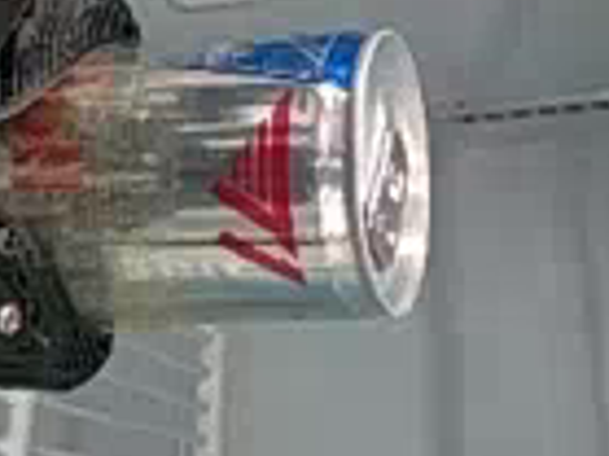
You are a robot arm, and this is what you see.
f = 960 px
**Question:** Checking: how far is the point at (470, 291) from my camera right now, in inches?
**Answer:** Roughly 19.9 in

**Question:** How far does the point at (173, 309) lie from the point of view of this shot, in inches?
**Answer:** Roughly 6.6 in

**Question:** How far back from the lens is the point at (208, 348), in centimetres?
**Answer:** Roughly 52.2 cm

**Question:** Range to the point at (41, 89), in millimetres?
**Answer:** Roughly 164 mm

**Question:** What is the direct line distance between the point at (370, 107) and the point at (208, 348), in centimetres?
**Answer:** Roughly 37.9 cm

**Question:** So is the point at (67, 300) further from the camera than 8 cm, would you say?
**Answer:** Yes

